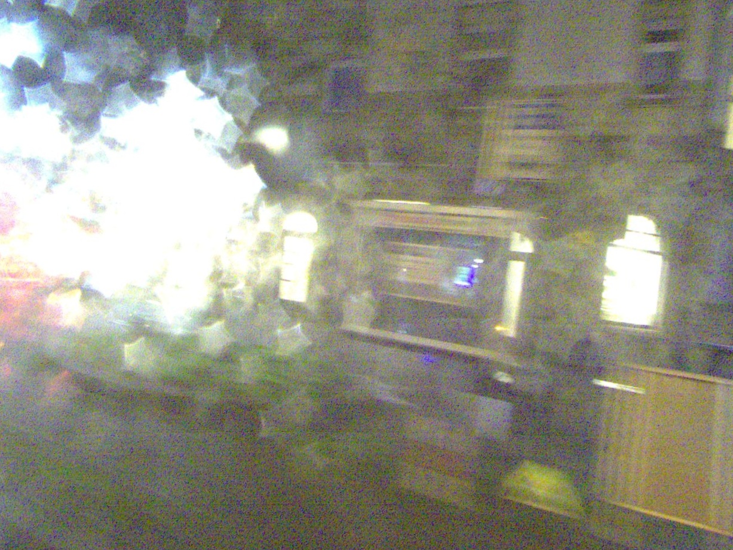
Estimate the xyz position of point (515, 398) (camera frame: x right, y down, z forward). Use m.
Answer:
(1.05, 0.86, 4.44)

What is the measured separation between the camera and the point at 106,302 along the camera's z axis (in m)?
12.8

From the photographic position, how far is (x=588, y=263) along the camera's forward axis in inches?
517

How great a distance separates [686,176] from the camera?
41.2 ft

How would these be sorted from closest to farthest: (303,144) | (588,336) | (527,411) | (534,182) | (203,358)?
(534,182) → (203,358) → (527,411) → (588,336) → (303,144)

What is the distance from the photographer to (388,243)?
15.9 feet

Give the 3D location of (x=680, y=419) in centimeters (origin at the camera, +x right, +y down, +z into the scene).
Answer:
(193, 86, 397)

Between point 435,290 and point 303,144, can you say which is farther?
point 303,144

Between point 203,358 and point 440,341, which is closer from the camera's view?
point 440,341

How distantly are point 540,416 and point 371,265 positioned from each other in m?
3.74

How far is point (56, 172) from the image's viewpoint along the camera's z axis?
1195 cm

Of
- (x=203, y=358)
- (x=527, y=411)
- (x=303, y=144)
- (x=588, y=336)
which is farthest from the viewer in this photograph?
(x=303, y=144)

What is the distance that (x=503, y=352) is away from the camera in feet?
14.6

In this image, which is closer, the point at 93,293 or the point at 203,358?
the point at 203,358

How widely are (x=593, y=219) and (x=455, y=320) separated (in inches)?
374

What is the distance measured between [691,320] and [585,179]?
479 centimetres

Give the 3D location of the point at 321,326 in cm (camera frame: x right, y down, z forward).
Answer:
(-116, 121, 1455)

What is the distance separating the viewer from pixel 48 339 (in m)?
7.50

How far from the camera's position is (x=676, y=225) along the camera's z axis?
14.7 meters

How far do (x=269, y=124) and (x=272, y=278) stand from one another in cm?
953

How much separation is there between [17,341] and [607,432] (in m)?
7.42

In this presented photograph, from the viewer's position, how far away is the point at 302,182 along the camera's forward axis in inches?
627

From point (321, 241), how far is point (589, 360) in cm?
688
